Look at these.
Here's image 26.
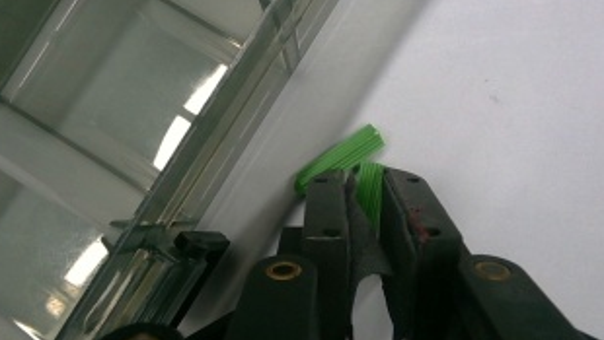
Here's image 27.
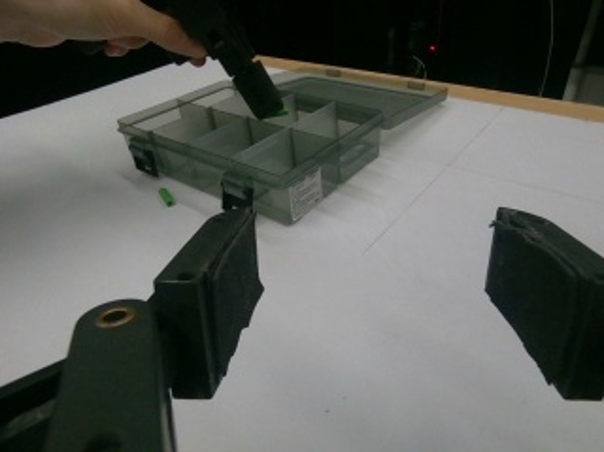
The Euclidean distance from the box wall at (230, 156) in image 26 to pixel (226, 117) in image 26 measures 34 millimetres.
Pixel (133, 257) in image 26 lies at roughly 75 millimetres from the camera.
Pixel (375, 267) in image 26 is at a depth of 83 millimetres.
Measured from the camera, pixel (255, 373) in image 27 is 198 millimetres away.
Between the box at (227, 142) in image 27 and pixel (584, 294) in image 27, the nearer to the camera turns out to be pixel (584, 294) in image 27.
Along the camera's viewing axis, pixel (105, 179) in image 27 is 374 millimetres out.
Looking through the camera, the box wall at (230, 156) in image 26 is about 111 millimetres away.
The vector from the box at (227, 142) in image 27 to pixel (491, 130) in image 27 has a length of 249 millimetres.
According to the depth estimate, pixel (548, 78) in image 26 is 111 millimetres from the camera.
